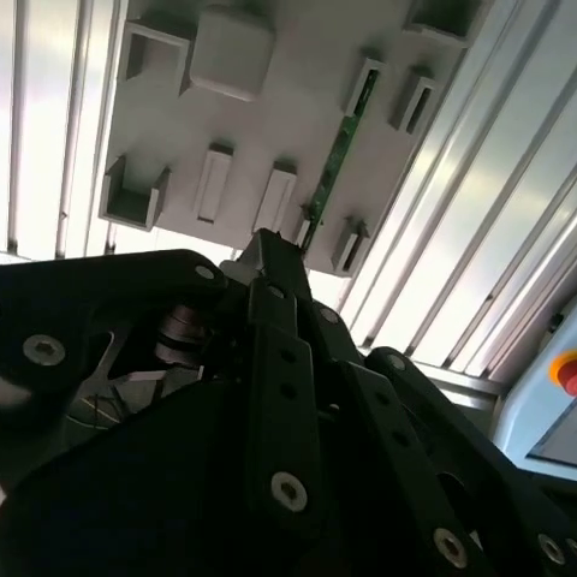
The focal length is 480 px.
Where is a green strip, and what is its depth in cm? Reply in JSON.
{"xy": [348, 126], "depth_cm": 31.2}
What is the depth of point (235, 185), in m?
0.350
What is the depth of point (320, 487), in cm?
7.0
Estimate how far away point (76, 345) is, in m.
0.080
